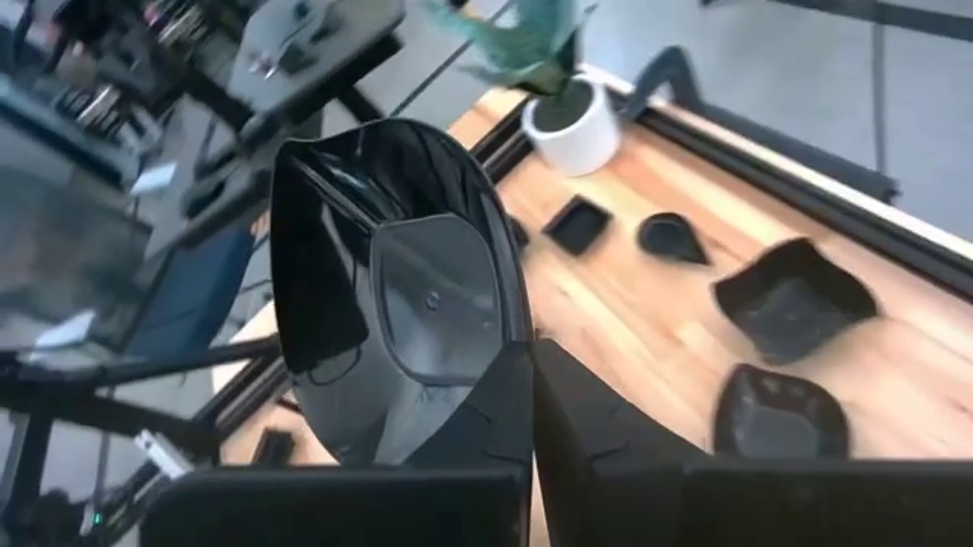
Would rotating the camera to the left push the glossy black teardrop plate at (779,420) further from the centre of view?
yes
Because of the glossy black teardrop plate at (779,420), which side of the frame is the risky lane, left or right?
right
